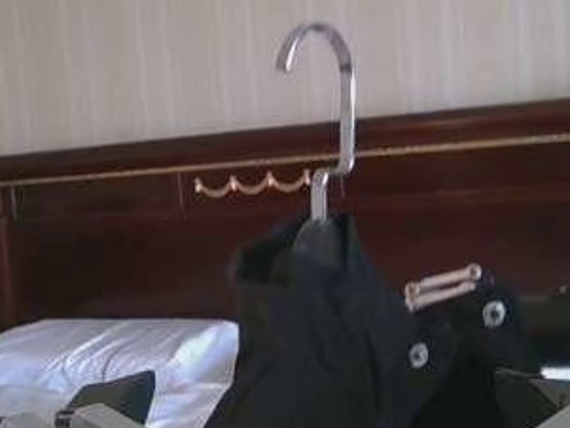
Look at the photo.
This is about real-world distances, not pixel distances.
The distance from point (67, 35) to point (254, 224) is 0.86 m.
From where the picture was taken, point (394, 214) is about 1.92 m away.
The camera sees point (23, 161) at a depth of 2.32 m.
The camera's distance to point (254, 224) comes out to 2.07 m.
Between point (84, 339) and point (17, 69), the one that lies farther from the camera is point (17, 69).
The camera's distance to point (95, 279) comes out to 2.30 m.
The vector from point (394, 214) to point (23, 161) has a length of 1.18 m.
From the viewpoint of this photo, point (67, 35) is 2.30 m away.
